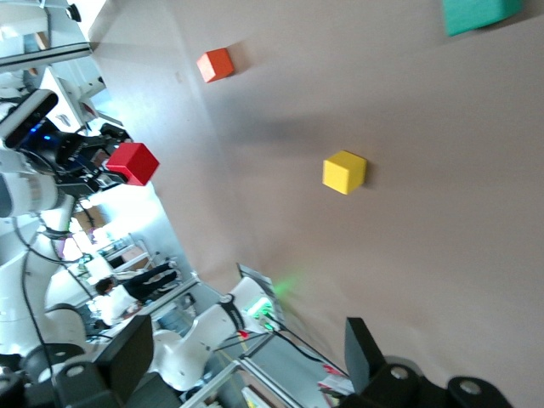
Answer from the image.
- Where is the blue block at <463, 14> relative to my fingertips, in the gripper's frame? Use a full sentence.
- Using the gripper's own axes, the move from the fingertips to the blue block at <463, 14> is 19.5 cm right, 22.4 cm up and 17.5 cm forward.
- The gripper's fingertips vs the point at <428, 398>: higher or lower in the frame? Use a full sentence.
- The gripper's fingertips are higher in the frame.
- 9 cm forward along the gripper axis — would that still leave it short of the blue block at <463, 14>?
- Yes
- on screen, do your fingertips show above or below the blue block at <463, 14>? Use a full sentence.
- The fingertips appear below the blue block at <463, 14> in the image.
